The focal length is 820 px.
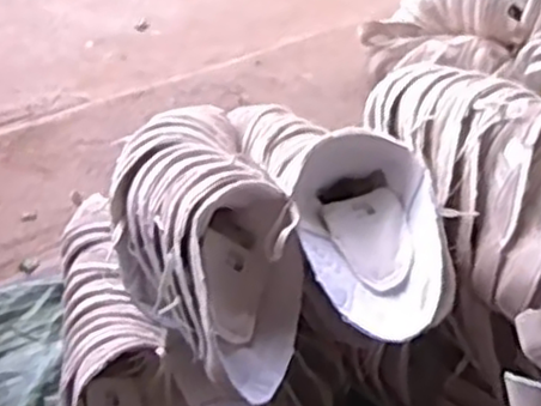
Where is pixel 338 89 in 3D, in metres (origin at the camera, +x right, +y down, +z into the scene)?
(0.147, -0.252, 1.821)

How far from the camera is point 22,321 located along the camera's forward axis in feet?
3.841

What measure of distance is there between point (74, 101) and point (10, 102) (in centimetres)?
13.2

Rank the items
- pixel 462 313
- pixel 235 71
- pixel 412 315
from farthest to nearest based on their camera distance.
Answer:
pixel 235 71 → pixel 462 313 → pixel 412 315

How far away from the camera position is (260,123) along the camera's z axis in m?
1.075

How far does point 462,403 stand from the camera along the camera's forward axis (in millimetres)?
1013

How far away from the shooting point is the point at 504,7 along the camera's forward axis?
5.455ft

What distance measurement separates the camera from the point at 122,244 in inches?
36.95

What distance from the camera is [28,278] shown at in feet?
4.064

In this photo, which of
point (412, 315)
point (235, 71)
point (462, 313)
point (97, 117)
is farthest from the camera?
point (235, 71)

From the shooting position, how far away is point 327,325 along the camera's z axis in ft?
3.430

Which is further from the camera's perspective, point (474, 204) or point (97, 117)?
point (97, 117)

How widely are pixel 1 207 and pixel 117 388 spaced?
0.493m

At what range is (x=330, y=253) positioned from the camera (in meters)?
0.864

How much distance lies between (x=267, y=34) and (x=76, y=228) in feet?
3.213

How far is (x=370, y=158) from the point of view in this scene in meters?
0.914

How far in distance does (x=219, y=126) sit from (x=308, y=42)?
3.288 ft

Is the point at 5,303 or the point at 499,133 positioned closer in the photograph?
the point at 499,133

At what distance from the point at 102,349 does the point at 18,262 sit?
0.365m

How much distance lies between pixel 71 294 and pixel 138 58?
0.868 m

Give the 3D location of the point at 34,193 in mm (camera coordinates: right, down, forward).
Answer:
(-415, -17, 1414)

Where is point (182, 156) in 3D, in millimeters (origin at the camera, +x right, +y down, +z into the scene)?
(-101, -53, 926)

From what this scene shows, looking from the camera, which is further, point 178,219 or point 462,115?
point 462,115
